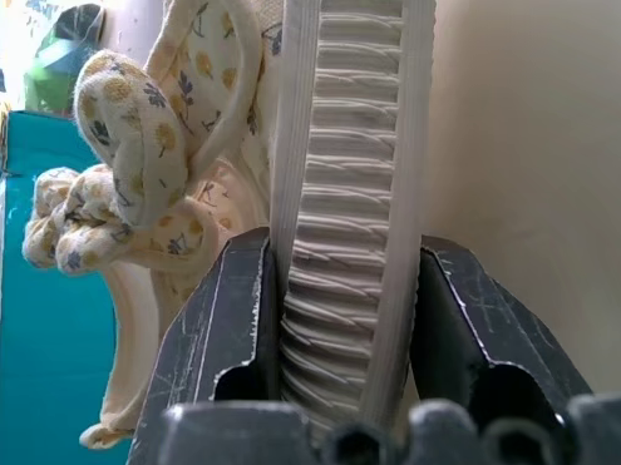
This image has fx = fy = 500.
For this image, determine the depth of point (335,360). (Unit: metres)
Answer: 0.072m.
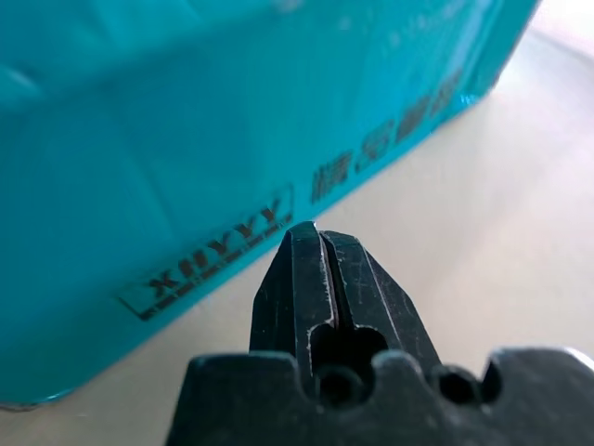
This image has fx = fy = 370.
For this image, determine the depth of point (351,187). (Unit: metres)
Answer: 0.190m.
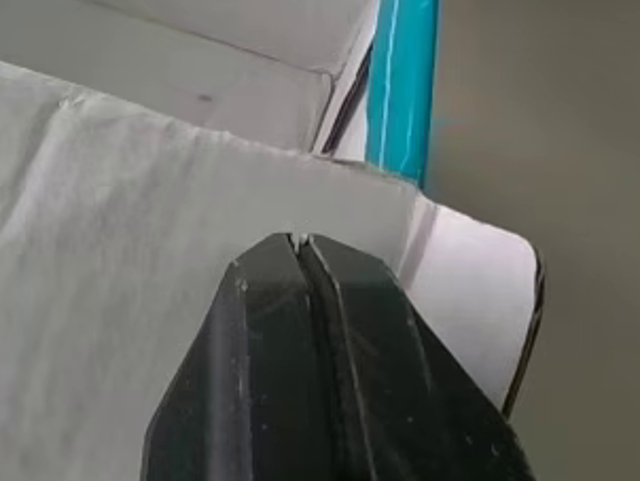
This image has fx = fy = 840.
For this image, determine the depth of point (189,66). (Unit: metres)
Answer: 0.243m.
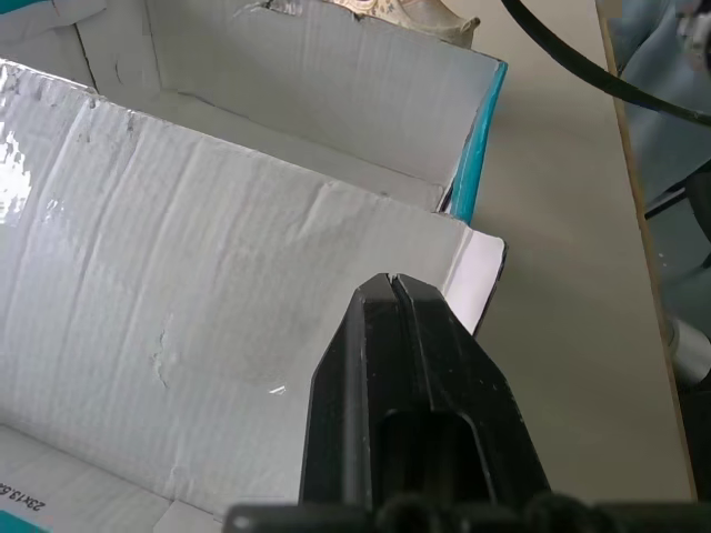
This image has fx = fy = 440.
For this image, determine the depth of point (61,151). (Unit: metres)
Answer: 0.142m.
